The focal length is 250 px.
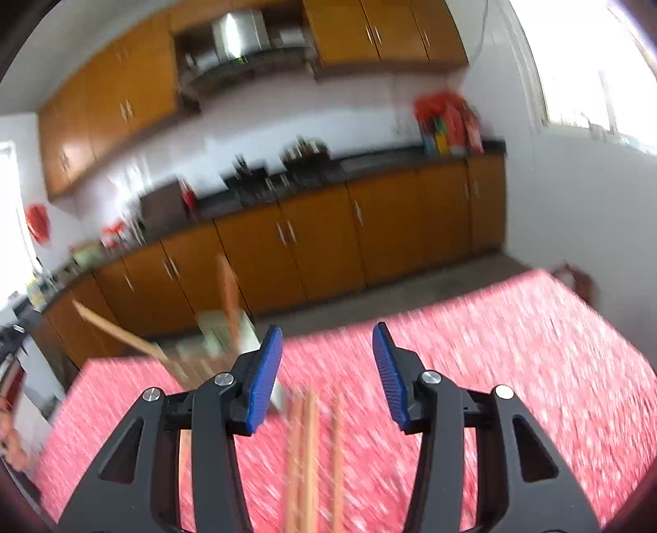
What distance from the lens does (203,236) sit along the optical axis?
129.0cm

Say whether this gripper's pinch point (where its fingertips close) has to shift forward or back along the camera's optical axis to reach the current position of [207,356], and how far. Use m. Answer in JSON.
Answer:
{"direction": "forward", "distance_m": 0.110}

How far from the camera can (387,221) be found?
1.407m

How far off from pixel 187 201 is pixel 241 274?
2.591ft

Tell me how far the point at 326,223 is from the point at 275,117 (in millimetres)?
931

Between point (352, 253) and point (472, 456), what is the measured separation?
1.311m

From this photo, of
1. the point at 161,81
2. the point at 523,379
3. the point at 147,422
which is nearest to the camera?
the point at 147,422

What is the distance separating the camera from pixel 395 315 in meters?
1.356

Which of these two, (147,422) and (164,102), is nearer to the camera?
(147,422)

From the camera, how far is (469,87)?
1321 mm

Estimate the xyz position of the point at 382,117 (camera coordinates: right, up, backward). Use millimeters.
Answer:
(407, 1127, -1643)

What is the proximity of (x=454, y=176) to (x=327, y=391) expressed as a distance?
4.776ft

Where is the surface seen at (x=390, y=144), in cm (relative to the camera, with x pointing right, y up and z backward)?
(47.8, 93.1, -173.6)

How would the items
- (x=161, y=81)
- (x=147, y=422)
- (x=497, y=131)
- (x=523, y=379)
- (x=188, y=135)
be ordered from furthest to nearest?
(x=188, y=135) → (x=497, y=131) → (x=161, y=81) → (x=523, y=379) → (x=147, y=422)

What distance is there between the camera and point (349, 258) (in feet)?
4.834

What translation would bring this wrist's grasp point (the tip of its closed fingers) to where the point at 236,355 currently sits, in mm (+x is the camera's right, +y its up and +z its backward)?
(-96, -56, -110)

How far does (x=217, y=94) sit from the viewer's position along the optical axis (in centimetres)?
141.2

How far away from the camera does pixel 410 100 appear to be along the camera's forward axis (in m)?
1.598

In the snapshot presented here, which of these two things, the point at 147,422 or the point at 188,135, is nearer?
the point at 147,422

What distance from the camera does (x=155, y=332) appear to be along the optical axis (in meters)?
1.510

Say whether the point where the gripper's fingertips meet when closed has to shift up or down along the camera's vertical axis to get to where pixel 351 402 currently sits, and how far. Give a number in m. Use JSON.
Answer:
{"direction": "down", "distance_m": 0.144}

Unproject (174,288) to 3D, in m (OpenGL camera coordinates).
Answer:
(-0.970, -0.141, -1.387)

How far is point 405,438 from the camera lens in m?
0.234

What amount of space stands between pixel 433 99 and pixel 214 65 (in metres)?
1.526

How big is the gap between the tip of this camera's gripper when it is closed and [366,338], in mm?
301

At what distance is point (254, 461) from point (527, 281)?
590 millimetres

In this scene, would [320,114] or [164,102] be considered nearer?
[164,102]
